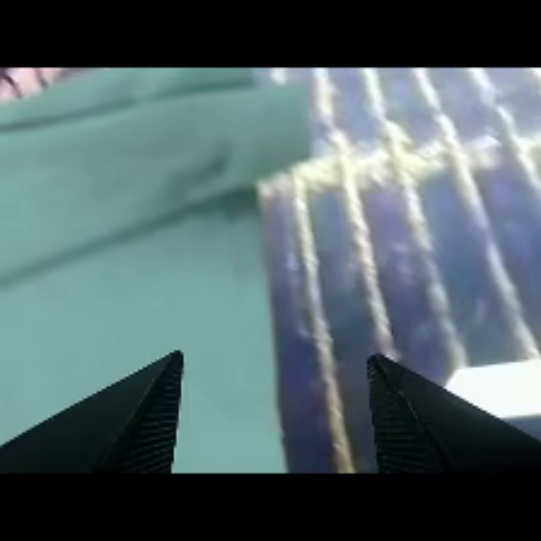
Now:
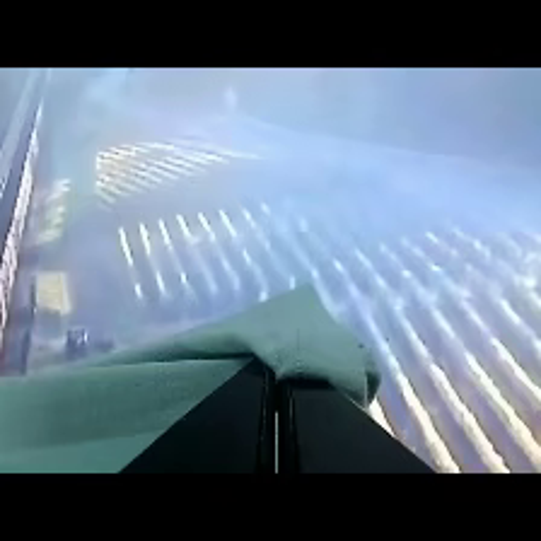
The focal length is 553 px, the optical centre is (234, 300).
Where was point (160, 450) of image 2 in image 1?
on the gripper
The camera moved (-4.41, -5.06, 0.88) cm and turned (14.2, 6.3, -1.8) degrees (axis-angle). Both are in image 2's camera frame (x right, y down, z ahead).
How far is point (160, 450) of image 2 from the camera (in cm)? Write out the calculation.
Same point in image 1: it moves with the camera, so can't triangulate
Depth by eye ≈ 11.0 cm
